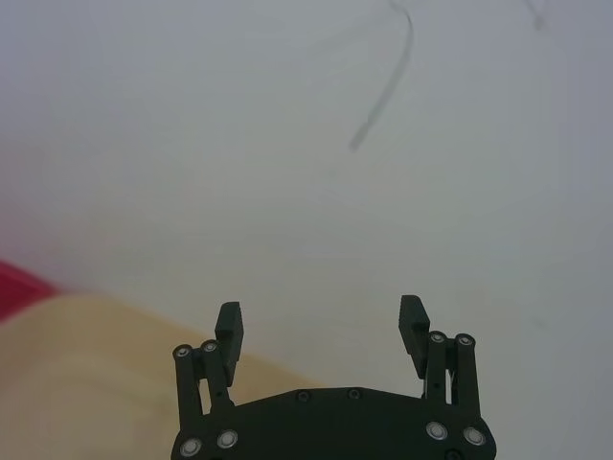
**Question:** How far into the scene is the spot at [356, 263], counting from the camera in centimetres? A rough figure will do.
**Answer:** 33 cm.

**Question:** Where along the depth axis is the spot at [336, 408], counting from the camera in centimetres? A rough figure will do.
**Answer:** 11 cm.

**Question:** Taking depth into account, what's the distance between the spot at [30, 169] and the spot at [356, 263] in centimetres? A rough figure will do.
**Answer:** 31 cm.

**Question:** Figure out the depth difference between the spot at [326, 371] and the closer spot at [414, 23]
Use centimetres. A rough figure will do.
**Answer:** 10 cm.

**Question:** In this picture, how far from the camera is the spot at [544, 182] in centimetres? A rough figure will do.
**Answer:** 29 cm.

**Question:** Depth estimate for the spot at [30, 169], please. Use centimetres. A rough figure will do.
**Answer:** 35 cm.

